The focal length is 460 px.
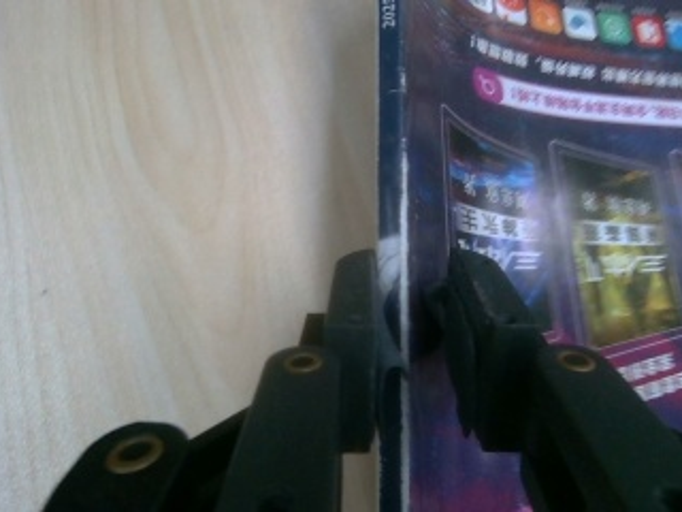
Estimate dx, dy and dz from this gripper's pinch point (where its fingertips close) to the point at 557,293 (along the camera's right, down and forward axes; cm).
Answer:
(4.0, 0.3, 0.4)

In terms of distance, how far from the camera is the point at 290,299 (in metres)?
0.127

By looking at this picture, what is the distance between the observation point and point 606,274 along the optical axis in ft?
0.403

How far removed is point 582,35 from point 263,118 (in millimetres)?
114

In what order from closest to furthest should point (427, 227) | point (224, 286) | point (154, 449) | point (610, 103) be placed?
1. point (154, 449)
2. point (427, 227)
3. point (224, 286)
4. point (610, 103)

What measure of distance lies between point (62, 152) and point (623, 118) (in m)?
0.170

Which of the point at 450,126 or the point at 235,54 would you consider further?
the point at 235,54

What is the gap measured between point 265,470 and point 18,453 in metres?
0.093

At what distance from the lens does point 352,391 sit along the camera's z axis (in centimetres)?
7.1

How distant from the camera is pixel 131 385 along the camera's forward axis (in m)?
0.118

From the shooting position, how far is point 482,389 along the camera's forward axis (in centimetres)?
7.1

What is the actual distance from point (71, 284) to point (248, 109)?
68 mm

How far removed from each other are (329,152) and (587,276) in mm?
81

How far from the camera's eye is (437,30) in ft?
0.423

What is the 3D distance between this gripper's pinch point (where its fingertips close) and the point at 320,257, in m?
0.029

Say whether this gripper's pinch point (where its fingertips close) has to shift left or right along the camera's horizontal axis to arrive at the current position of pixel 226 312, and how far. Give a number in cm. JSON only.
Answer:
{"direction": "left", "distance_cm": 4.6}

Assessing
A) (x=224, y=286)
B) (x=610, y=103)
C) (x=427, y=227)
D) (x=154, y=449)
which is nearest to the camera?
(x=154, y=449)

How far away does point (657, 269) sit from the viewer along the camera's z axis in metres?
0.127

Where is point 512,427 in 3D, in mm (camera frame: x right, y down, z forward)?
(27, 27, 70)

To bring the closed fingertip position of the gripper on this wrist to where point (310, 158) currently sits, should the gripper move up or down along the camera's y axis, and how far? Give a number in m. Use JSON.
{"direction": "up", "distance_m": 0.035}

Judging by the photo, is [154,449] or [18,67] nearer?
[154,449]

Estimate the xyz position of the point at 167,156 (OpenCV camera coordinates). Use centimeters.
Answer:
(-4.9, -2.8, 13.4)

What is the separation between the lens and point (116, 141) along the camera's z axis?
13.3cm

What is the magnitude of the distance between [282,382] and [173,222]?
79 millimetres

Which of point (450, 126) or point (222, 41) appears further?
point (222, 41)

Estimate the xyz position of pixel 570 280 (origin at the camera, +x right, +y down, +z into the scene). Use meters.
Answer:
(0.061, 0.006, 0.119)

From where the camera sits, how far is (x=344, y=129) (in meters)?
0.142
